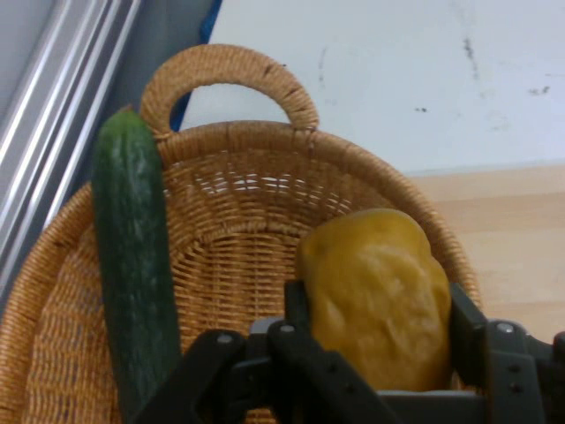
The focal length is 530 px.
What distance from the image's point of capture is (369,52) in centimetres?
43.2

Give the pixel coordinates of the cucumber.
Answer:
(133, 257)

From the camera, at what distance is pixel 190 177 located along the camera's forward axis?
0.32m

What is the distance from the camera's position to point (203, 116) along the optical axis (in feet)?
1.44

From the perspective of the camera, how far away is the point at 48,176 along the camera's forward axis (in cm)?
40.1

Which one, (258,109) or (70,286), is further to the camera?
(258,109)

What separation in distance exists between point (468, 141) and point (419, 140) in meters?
0.03

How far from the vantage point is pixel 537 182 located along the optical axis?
376 millimetres

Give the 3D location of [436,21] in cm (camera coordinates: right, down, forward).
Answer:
(12.3, -15.2, 43.2)

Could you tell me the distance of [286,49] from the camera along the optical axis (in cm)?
44.5

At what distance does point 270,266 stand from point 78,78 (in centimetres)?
22.7

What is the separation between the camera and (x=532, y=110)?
0.39 metres

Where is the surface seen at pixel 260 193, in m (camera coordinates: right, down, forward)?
(-0.014, -0.011, 0.337)

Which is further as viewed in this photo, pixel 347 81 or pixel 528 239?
pixel 347 81

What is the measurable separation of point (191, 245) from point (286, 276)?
65 millimetres

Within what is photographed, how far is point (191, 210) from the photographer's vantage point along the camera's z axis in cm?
33.6

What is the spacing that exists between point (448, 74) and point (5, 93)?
1.102 ft
